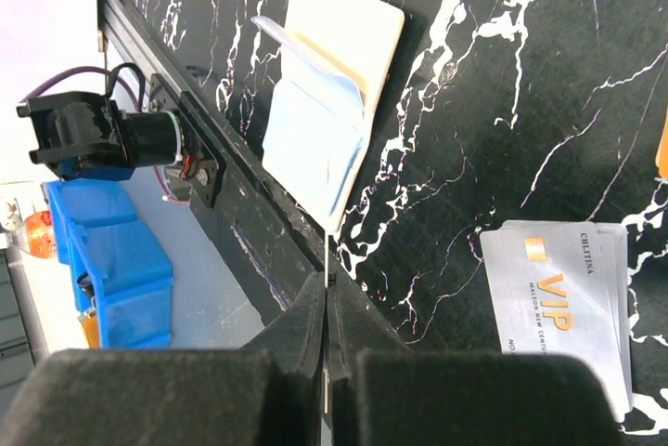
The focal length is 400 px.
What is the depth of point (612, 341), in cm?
17.1
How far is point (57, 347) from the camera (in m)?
1.932
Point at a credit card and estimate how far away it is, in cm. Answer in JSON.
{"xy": [543, 259], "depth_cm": 18.6}
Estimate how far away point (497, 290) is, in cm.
20.6
